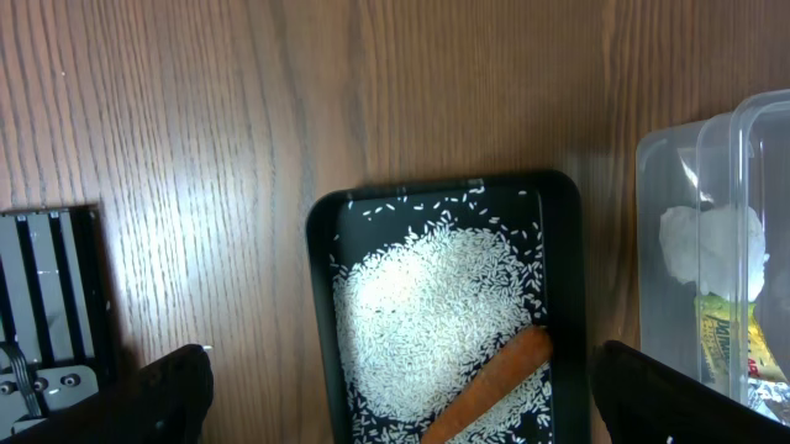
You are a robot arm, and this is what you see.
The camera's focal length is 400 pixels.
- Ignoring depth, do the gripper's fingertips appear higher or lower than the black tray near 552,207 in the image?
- In the image, the gripper's fingertips appear lower than the black tray near 552,207.
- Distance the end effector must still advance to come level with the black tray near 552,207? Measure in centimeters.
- The remaining forward travel before the fingers are even with the black tray near 552,207 is 20.9 cm.
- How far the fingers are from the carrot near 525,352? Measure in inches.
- From the end effector fingertips to the carrot near 525,352 it is 9.3 in.
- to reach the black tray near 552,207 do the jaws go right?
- yep
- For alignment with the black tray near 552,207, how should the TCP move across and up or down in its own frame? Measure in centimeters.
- The alignment correction needed for the black tray near 552,207 in the gripper's own frame is 11.8 cm to the right and 5.2 cm down.
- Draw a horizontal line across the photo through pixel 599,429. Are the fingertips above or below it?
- The fingertips appear above pixel 599,429 in the photo.
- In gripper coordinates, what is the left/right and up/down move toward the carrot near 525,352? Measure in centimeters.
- Aligning the claw with the carrot near 525,352 in the end effector's frame takes 9.6 cm to the right and 14.7 cm down.
